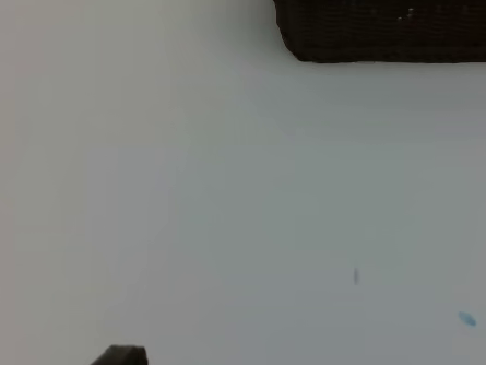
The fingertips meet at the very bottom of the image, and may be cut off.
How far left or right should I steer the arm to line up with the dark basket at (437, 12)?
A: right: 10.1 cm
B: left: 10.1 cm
A
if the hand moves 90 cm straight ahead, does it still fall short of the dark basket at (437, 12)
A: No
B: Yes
A
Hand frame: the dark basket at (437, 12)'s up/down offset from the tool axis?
Up: 1.1 cm
